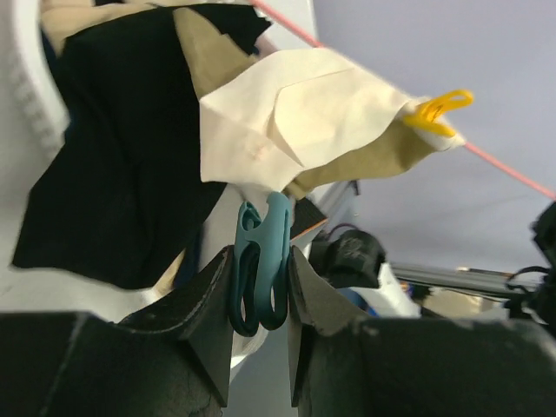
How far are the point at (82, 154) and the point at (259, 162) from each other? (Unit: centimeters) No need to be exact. 10
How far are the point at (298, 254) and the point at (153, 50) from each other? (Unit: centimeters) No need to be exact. 17
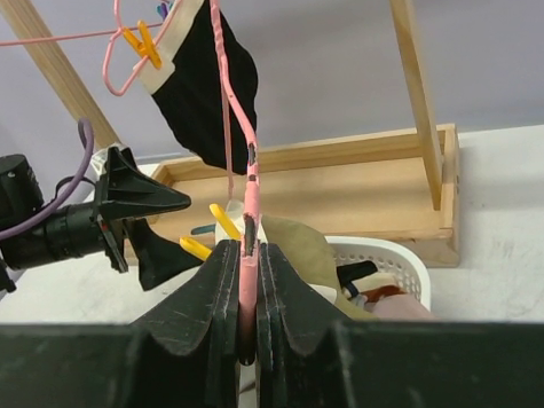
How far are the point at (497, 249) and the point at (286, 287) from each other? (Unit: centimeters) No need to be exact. 53
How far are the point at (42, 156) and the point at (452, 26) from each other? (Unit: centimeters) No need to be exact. 85
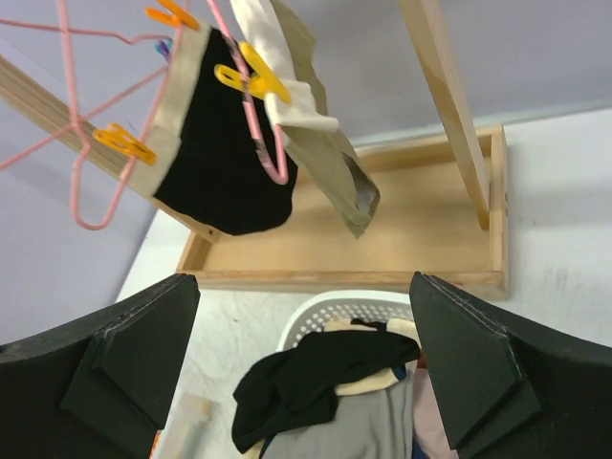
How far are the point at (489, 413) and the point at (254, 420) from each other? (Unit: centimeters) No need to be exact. 40
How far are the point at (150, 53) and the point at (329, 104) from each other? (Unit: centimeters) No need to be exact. 35
